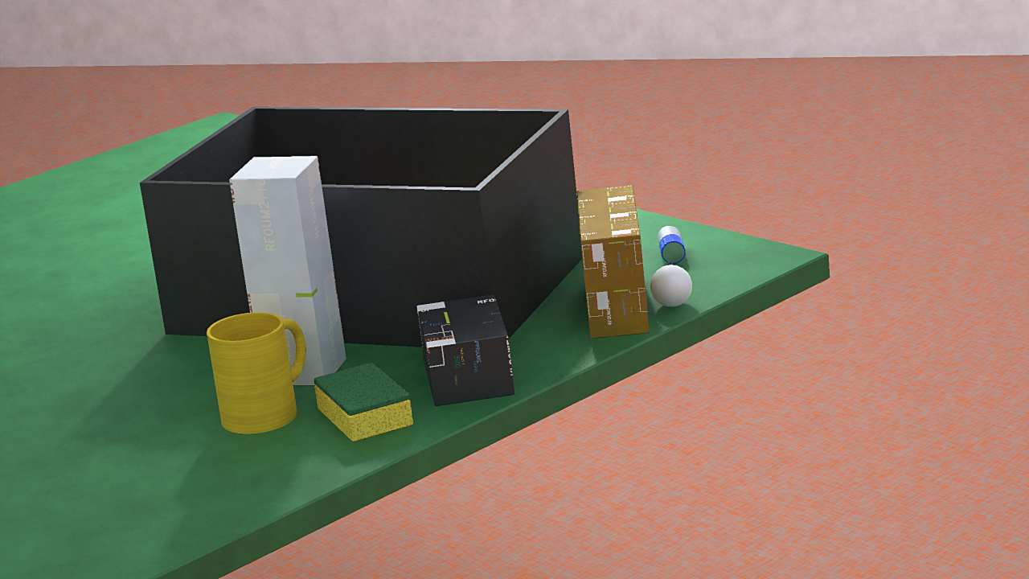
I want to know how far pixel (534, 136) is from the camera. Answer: 2.42 metres
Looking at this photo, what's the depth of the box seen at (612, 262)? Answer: 2.31 metres
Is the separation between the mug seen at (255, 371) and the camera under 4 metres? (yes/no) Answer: yes
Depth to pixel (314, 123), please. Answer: 2.60 metres
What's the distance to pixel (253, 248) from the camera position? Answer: 2.26 metres
